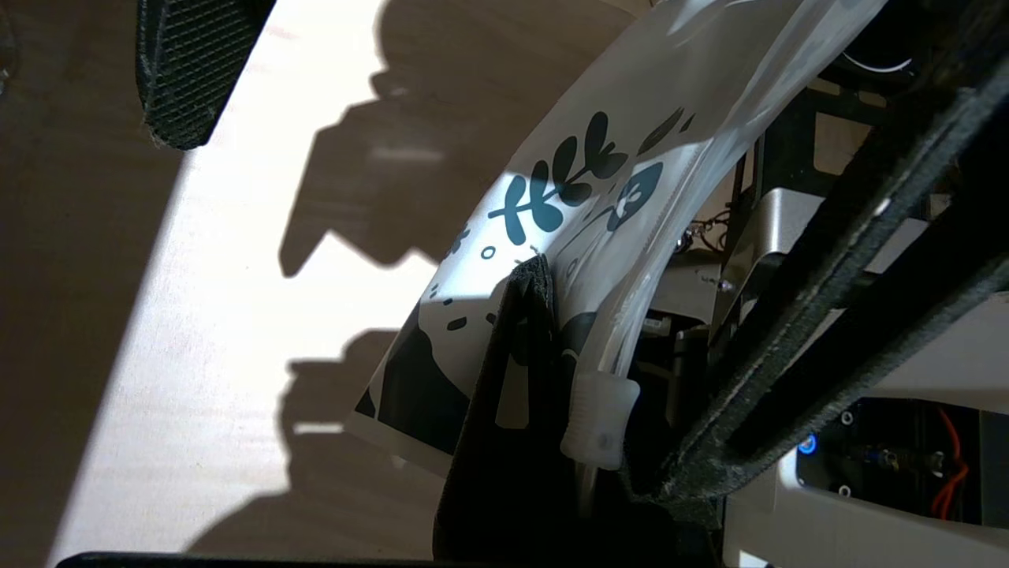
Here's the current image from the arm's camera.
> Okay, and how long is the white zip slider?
Around 1.4 cm, longest side.
